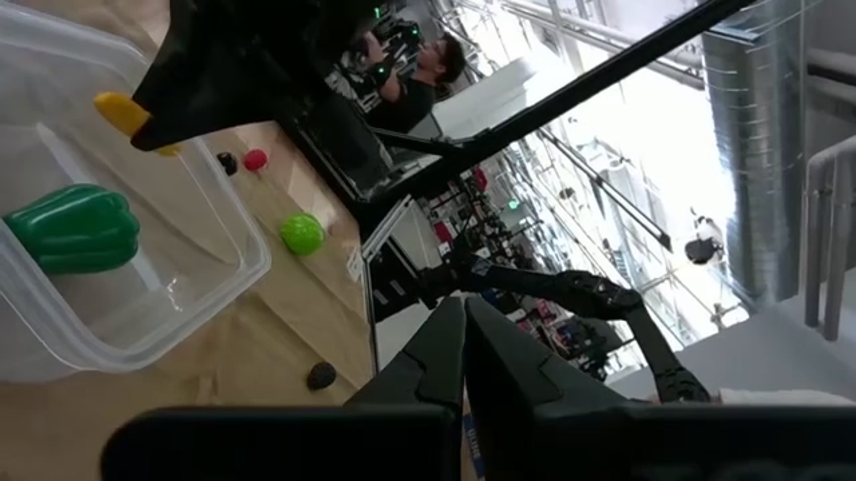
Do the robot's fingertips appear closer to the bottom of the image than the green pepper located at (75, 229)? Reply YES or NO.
YES
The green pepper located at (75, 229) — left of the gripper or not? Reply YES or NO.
YES
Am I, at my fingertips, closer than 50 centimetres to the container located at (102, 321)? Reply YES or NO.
YES
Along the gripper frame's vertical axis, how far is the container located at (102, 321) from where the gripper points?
down: 6.7 centimetres
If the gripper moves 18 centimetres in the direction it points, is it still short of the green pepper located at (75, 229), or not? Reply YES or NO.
NO
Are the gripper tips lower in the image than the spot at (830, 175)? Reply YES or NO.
YES
